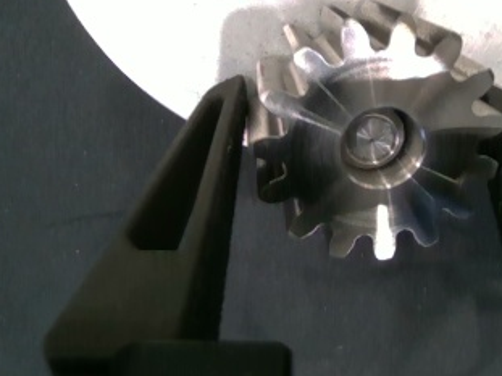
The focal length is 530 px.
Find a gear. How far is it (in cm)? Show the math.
Pixel: (372, 126)
Edges: (252, 125), (477, 146)
Size in the image = √((477 - 252)² + (146 - 125)²) = 226 px
Physical size ≈ 4.5 cm
Distance from the camera = focal length · physical size / size in the image = 530 · 4.5 / 226 = 10.6 cm
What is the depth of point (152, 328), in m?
0.07
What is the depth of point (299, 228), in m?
0.11
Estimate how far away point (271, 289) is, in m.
0.15
